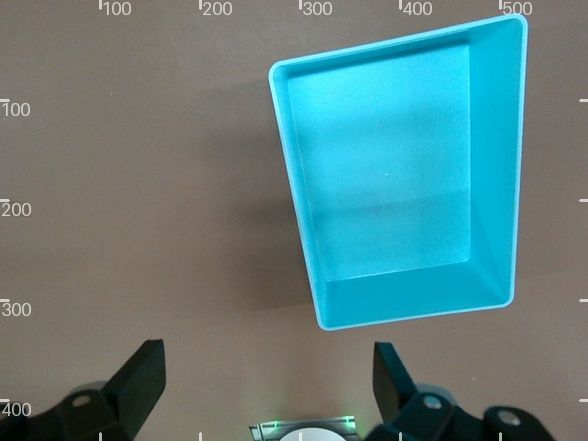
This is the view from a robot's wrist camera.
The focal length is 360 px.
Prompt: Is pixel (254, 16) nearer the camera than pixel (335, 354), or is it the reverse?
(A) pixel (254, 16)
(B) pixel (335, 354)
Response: A

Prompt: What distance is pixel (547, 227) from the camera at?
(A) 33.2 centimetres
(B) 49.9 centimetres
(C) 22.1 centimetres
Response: B

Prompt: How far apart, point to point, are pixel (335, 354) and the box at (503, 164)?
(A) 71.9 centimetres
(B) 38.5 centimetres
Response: B

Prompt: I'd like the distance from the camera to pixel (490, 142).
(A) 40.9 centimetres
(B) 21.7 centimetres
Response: A

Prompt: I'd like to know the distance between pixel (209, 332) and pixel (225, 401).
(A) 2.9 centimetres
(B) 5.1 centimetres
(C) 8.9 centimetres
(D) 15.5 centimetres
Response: D

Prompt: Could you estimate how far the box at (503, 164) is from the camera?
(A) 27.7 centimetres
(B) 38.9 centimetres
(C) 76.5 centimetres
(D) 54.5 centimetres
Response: B

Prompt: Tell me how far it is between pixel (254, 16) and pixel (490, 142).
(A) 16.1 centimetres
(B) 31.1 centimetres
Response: B

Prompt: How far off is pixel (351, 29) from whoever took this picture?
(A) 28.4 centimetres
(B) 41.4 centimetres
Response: B

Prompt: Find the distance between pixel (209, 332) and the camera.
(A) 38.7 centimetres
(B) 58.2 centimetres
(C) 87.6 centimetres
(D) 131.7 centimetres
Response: B

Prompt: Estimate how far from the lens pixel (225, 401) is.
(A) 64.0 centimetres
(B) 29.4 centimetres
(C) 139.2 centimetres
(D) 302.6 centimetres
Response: A

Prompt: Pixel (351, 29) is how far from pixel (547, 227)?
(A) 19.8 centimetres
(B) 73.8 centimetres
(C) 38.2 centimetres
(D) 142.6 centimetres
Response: C

